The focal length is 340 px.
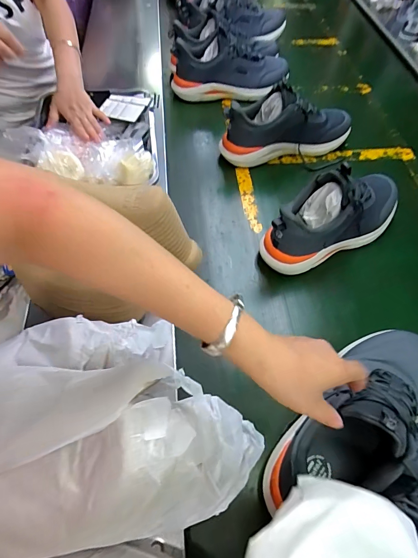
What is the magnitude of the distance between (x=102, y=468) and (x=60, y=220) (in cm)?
18.9

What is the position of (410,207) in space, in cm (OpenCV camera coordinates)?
(49.4, -17.6, 83.7)

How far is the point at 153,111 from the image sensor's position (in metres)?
0.793

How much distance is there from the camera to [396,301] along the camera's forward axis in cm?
63.5

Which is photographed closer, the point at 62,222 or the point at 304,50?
the point at 62,222

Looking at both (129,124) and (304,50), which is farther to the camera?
(304,50)

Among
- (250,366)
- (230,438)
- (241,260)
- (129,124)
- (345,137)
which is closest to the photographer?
(250,366)

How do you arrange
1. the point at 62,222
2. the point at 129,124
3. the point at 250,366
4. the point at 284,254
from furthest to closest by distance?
the point at 129,124, the point at 284,254, the point at 250,366, the point at 62,222

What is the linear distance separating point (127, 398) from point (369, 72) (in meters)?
1.815

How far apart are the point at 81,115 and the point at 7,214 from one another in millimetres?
623

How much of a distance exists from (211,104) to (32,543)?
3.181ft

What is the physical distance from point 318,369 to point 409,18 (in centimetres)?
142.0

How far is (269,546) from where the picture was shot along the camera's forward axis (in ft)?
0.807

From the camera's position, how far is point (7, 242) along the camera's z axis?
21.1 centimetres

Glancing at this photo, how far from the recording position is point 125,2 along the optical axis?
1423 mm

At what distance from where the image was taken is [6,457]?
269 millimetres

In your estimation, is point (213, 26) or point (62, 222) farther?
point (213, 26)

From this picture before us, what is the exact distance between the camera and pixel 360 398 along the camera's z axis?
0.409m

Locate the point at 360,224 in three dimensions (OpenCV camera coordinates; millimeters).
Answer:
(288, -104, 649)

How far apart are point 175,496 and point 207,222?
1.677 feet

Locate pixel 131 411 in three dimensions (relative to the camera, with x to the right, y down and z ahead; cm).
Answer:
(-6.3, 10.8, 27.7)

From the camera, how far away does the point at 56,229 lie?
0.220 metres

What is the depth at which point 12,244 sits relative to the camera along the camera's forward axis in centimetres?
21.3
